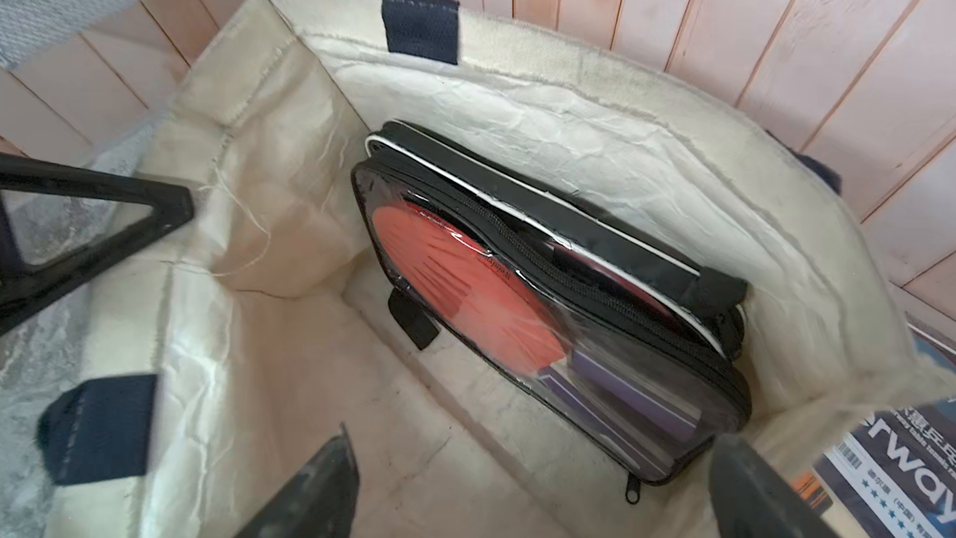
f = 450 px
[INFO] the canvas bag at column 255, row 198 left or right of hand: Left
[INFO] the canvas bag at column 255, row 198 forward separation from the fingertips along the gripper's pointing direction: 6.2 inches
